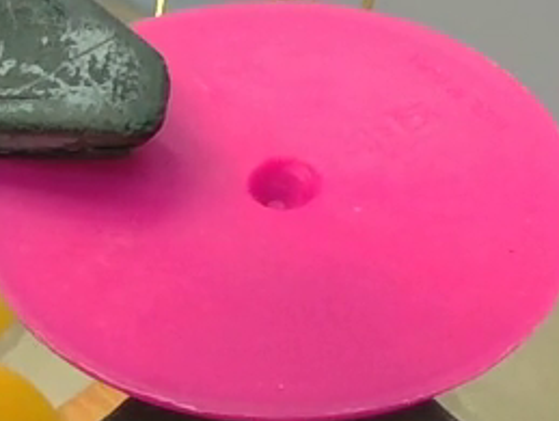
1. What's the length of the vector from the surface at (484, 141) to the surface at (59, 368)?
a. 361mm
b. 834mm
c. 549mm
c
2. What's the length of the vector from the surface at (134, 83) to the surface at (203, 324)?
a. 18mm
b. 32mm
b
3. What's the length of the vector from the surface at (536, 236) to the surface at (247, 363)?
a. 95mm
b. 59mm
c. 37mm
c
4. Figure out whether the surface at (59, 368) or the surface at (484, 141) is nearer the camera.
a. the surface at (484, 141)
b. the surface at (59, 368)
a
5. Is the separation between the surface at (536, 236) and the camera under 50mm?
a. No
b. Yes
a
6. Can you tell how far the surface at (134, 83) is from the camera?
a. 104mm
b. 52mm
a
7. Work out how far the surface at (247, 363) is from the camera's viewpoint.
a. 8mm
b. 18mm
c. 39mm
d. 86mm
d
